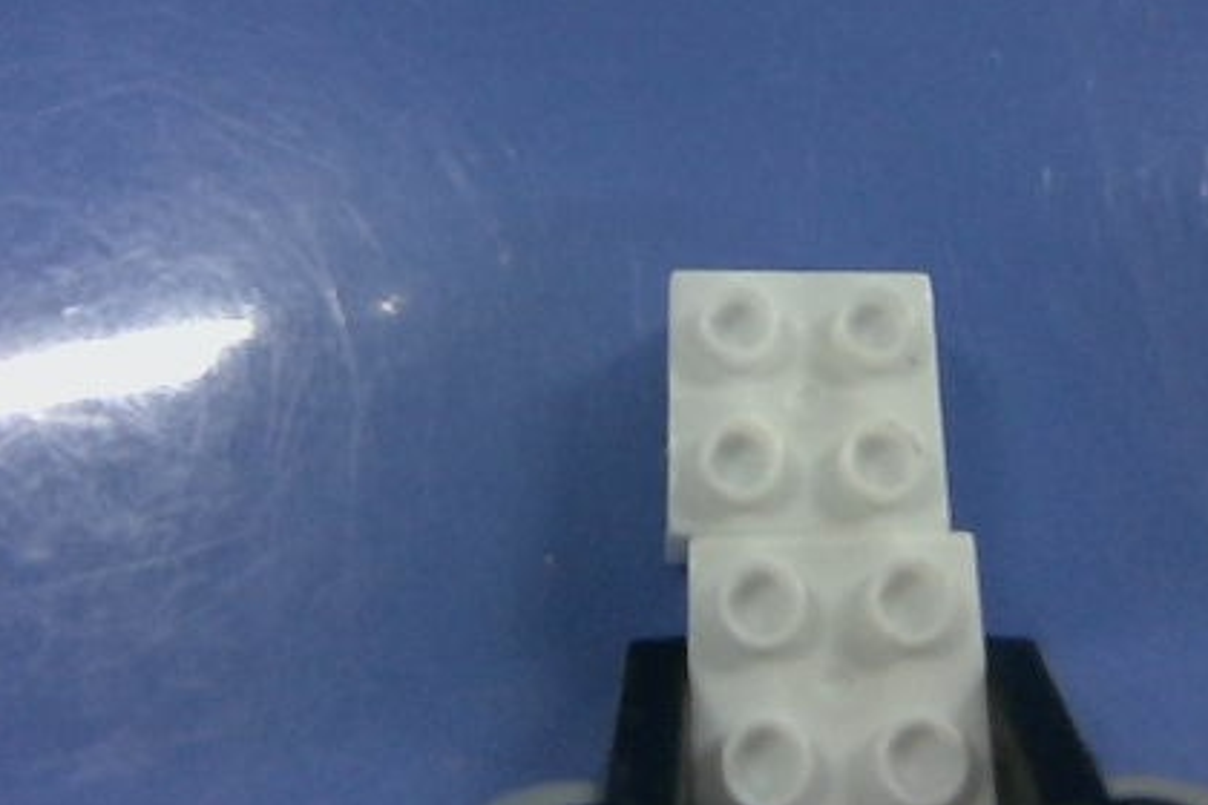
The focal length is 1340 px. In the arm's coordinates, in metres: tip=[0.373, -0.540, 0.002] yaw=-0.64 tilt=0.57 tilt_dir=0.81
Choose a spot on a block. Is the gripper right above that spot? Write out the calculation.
Block: at (838, 723)
Spot straight below the gripper: (831, 722)
Error right in the image ≈ -0.002 m
Error up in the image ≈ -0.003 m
Image right, in the arm's axes = (cos(yaw), sin(yaw)) = (cos(-0.64), sin(-0.64)) = (0.802, -0.597)
Image up, in the arm's axes = (-sin(yaw), cos(yaw)) = (0.597, 0.802)
Move = error right × image right + error up × image up = -0.002 × (0.802, -0.597) + (-0.003) × (0.597, 0.802) = (-0.003, -0.001) m
New position = tip + move = (0.373, -0.540) + (-0.003, -0.001) = (0.370, -0.541) m
Length of the move = √((-0.003)² + (-0.001)²) = 0.003 m
Lined up (within 0.02 m)? 0.003 < 0.02, so yes
